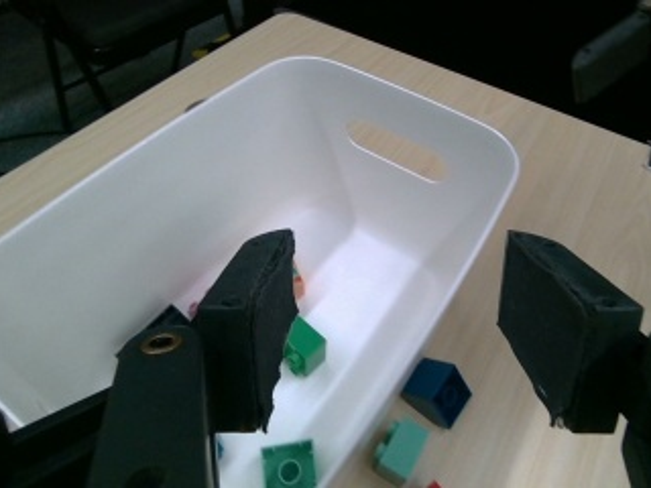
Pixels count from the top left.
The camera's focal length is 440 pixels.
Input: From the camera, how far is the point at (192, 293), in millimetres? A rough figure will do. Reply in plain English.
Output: In this image, the depth of the point at (192, 293) is roughly 345 mm.
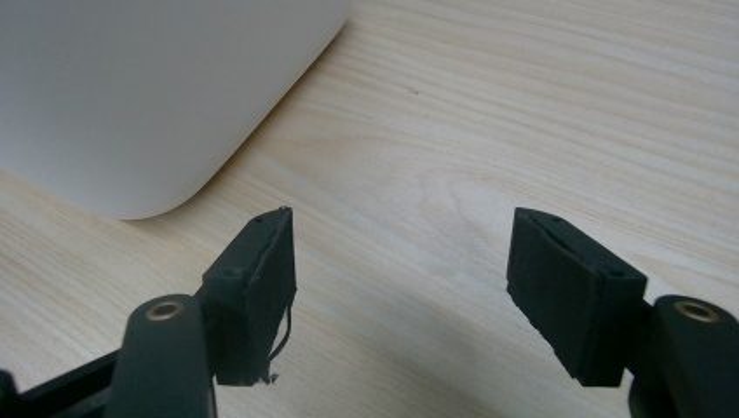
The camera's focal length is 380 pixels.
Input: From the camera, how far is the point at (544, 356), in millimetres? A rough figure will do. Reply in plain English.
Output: In this image, the depth of the point at (544, 356) is roughly 122 mm.
